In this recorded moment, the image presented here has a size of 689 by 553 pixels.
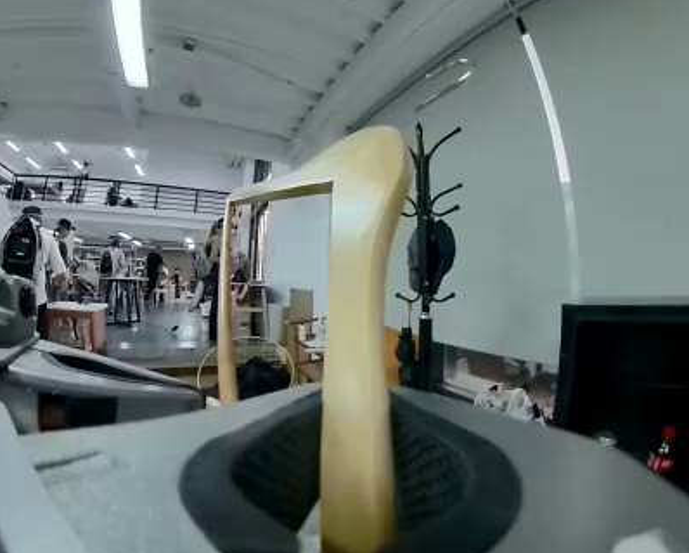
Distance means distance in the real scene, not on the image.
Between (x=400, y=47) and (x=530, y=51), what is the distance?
0.887 m

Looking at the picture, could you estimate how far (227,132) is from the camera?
2823mm

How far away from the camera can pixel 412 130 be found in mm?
1641

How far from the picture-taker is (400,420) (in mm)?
83

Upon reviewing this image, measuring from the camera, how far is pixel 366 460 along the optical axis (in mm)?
75

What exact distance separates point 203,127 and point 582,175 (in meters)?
3.577

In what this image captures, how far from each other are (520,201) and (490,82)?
0.727 metres

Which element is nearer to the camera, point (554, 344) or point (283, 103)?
point (554, 344)

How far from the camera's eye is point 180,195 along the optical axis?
5444 mm

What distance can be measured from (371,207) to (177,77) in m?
2.983

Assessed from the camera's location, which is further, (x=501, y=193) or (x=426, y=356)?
(x=501, y=193)

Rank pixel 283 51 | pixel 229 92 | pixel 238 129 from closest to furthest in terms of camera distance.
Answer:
pixel 283 51, pixel 229 92, pixel 238 129

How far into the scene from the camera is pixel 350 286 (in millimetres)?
101

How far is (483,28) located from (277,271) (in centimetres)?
341.4

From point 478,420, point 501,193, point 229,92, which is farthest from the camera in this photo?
point 229,92

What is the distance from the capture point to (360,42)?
5.312ft

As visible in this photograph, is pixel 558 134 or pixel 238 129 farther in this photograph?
pixel 238 129

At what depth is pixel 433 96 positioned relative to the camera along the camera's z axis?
146.0 cm

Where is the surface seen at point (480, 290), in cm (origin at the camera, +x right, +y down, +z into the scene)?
(67.9, 7.7, 121.7)

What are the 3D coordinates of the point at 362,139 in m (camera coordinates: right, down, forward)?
(0.009, -0.074, 0.130)

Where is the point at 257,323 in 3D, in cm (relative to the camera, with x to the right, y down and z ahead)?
(-124.9, 67.7, 365.8)

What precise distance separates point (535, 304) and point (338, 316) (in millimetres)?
1207

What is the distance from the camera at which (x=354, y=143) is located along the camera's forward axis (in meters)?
0.132
